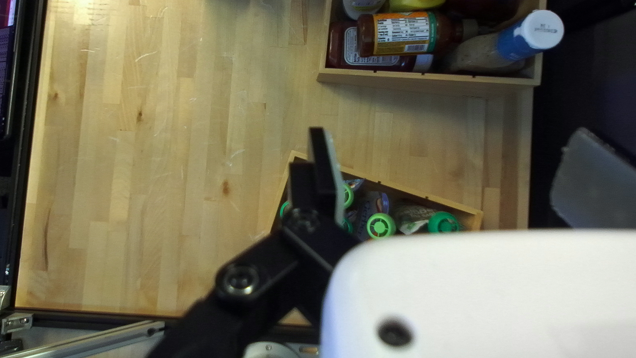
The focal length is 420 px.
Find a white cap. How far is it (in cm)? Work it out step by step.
Pixel: (541, 28)
Opposite edges: (526, 16), (557, 43)
Span in pixels = sqrt((557 - 526)**2 + (43 - 16)**2) = 41 px
Physical span ~ 4.3 cm
Depth = focal length * physical span / span in pixels = 420 * 4.3 / 41 = 44.0 cm
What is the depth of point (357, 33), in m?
0.561
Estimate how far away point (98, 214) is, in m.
0.634
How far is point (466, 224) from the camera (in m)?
0.529
